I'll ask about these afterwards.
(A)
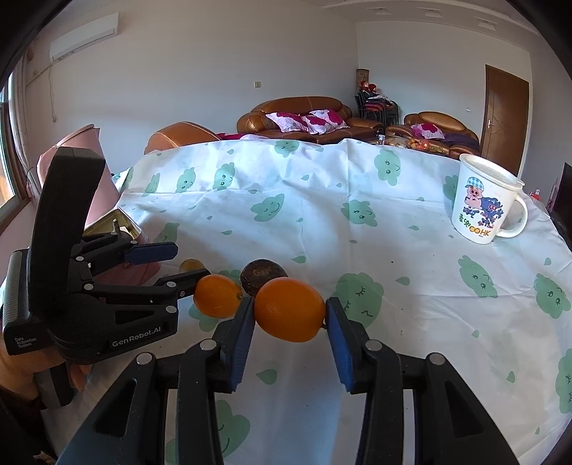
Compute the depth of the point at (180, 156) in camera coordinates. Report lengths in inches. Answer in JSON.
{"result_in": 16.3}
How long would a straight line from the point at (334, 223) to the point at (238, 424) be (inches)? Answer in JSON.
{"result_in": 8.5}
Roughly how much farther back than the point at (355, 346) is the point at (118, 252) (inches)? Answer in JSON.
{"result_in": 2.8}
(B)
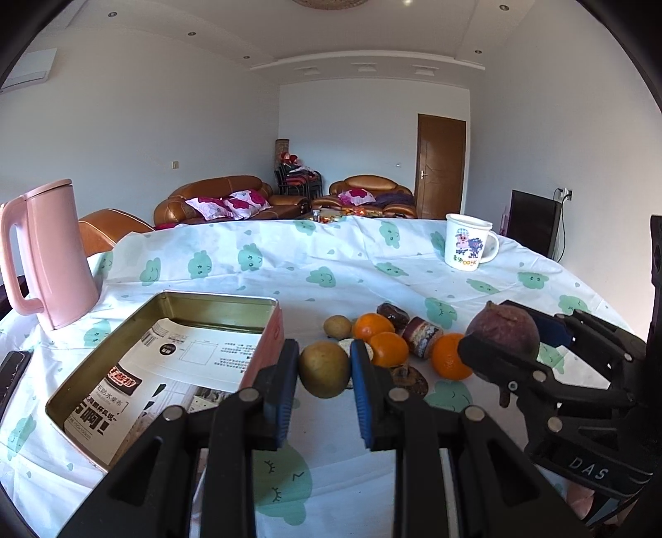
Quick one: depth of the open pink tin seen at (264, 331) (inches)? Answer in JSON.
{"result_in": 7.4}
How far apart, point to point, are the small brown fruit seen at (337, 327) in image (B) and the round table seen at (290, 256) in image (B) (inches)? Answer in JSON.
{"result_in": 9.2}
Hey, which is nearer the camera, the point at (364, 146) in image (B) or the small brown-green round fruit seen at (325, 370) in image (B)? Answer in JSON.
{"result": "small brown-green round fruit seen at (325, 370) in image (B)"}
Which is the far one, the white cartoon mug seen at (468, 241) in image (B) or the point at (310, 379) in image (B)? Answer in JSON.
{"result": "white cartoon mug seen at (468, 241) in image (B)"}
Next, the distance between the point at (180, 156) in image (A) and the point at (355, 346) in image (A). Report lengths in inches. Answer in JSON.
{"result_in": 19.3}
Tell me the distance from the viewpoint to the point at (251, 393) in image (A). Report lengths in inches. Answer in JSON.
{"result_in": 4.7}
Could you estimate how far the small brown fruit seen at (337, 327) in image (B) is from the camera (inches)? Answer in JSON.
{"result_in": 9.9}
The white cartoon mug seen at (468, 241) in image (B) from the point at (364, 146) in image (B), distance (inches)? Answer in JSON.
{"result_in": 167.4}
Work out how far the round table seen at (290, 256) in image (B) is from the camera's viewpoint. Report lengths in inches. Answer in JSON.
{"result_in": 17.9}
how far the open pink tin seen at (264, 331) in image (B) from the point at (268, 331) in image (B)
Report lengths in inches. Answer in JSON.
{"result_in": 0.3}
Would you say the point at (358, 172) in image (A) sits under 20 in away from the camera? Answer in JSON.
{"result": true}
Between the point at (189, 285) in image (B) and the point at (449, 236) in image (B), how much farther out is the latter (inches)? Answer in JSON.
{"result_in": 3.4}
